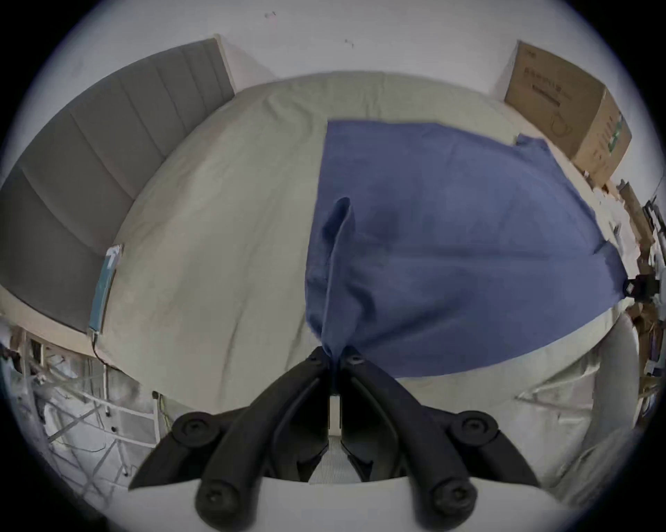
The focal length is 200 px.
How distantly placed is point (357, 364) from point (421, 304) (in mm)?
84

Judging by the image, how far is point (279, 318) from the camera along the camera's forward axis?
0.16m

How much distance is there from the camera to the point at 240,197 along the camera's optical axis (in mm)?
227

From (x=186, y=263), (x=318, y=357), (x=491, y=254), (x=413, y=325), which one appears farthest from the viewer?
(x=186, y=263)

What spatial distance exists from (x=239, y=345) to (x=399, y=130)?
373mm

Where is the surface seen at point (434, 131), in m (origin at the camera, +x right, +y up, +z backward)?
(0.179, 0.241, -0.267)

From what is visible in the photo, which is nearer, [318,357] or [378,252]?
[318,357]

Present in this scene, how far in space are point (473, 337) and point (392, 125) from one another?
13.46 inches

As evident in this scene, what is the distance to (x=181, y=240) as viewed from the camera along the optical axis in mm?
208

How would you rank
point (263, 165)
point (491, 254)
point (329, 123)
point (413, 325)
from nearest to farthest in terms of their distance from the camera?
point (413, 325)
point (491, 254)
point (263, 165)
point (329, 123)

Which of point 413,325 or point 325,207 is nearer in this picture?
point 413,325

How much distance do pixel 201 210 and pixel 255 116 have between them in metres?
0.33

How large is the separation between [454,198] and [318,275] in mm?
180

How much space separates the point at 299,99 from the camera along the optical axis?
0.40m

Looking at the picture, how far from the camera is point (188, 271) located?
0.18 meters

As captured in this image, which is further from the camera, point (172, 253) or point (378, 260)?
point (172, 253)

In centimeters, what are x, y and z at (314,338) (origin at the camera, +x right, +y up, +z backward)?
(-1.5, -5.6, -14.7)

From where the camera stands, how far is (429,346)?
0.13 meters

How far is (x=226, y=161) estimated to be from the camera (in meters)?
0.28

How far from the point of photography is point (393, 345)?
0.14 meters

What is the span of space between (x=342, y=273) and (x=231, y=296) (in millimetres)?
105

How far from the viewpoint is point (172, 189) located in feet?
0.88

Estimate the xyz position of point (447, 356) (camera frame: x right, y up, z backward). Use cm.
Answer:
(8.7, -6.9, -12.4)
